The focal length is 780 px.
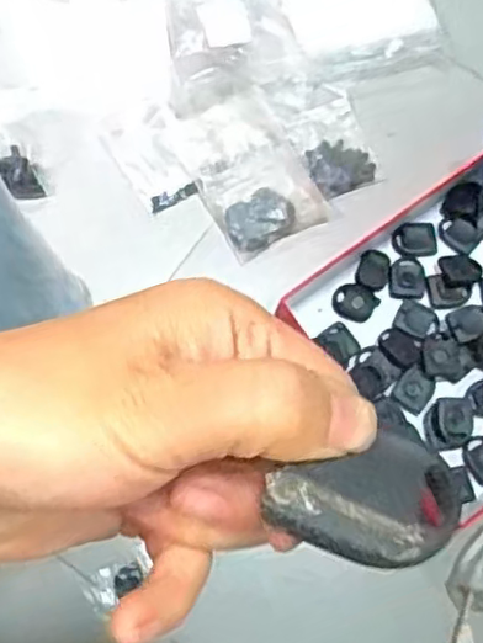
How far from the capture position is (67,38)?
730mm

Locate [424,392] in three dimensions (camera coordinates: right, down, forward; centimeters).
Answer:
(15.7, 6.1, 66.4)

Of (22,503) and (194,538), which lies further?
(194,538)

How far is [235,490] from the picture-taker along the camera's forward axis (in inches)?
6.61

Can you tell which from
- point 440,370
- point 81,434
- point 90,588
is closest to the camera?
point 81,434

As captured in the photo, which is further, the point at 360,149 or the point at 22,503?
the point at 360,149

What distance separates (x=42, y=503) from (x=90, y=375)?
0.03m

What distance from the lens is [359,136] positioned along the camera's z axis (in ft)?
2.42

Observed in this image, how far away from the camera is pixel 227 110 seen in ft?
2.37

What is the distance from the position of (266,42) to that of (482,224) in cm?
26.2

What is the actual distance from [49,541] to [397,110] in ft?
2.15

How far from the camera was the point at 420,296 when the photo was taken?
688 mm

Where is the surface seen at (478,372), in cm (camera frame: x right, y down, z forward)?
(20.4, 4.4, 66.7)

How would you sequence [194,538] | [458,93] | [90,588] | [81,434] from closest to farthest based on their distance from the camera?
[81,434], [194,538], [90,588], [458,93]

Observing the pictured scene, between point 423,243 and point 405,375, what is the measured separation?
124mm

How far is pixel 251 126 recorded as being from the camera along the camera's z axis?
0.70 meters

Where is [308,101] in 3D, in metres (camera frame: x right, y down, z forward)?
(0.065, -0.212, 0.750)

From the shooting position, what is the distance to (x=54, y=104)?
0.68 m

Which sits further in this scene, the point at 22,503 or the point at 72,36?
the point at 72,36

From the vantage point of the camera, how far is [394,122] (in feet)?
2.47

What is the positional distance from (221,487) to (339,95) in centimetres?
63.9

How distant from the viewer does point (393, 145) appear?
0.76m

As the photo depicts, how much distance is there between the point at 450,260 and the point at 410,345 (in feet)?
0.29
